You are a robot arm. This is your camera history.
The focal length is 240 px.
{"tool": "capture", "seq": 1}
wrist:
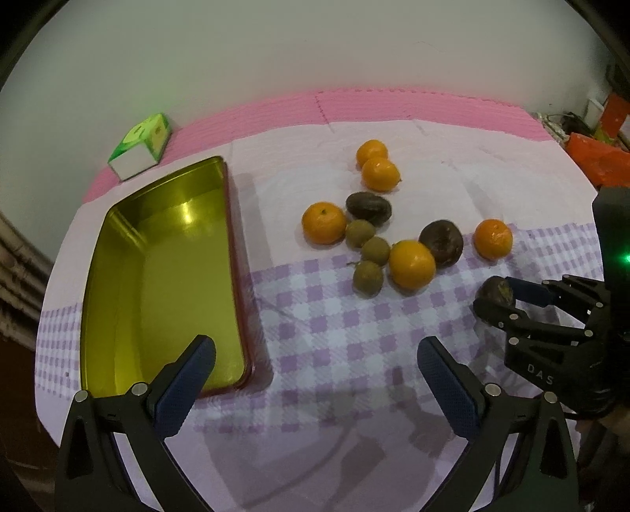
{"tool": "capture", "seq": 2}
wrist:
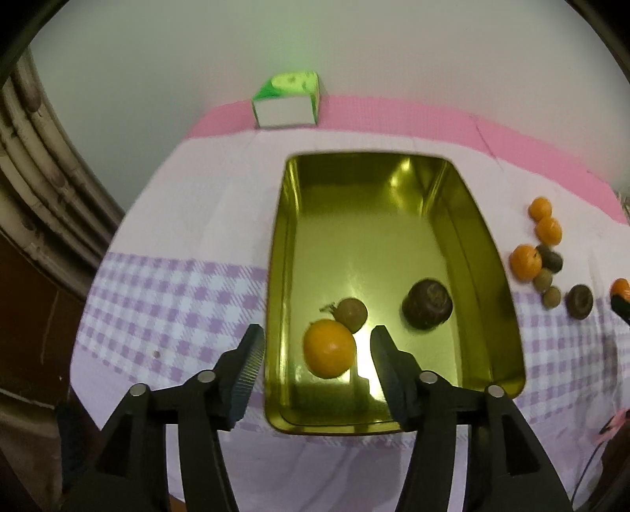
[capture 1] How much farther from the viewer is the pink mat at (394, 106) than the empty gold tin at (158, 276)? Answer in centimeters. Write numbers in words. fourteen centimetres
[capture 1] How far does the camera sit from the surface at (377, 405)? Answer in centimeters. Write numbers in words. fifteen centimetres
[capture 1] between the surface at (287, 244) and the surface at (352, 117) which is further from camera the surface at (352, 117)
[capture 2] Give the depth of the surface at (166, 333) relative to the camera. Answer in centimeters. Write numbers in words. nineteen centimetres
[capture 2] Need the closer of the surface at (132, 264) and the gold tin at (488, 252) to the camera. the gold tin at (488, 252)
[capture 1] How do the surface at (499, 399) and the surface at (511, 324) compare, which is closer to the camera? the surface at (499, 399)
